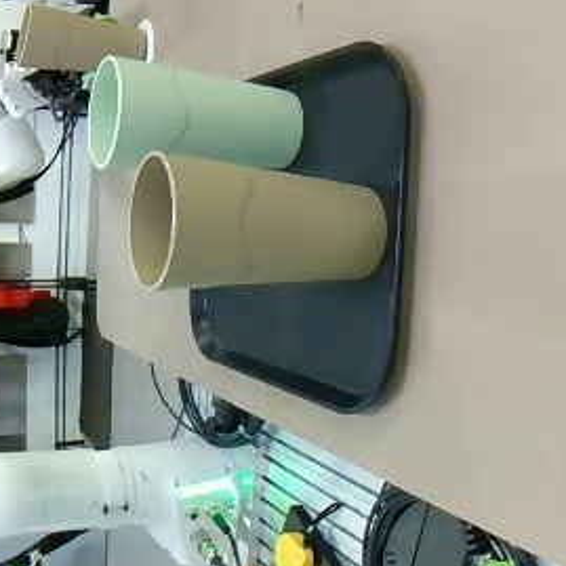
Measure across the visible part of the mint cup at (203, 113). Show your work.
True size ~ 17.1 cm
Opposite edges: (89, 113), (301, 113)
Size in the image = 301 - 89 = 212 px
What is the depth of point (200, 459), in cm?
102.2
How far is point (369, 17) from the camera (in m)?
0.507
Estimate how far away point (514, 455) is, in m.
0.408
